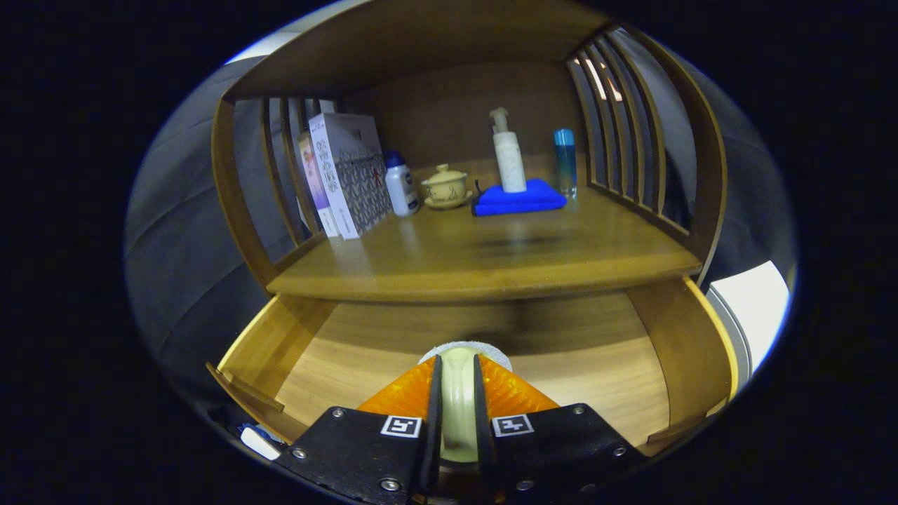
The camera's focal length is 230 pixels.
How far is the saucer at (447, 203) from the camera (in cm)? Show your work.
True size ≈ 7.8 cm
Edge pixels: (426, 205), (470, 197)
Size in pixels = √((470 − 426)² + (205 − 197)²) = 45 px
Depth = focal length × true size ÷ size in pixels = 230 × 7.8 ÷ 45 = 39.9 cm
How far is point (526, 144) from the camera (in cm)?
39.6
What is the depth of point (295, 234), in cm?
31.7
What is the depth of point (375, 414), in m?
0.062
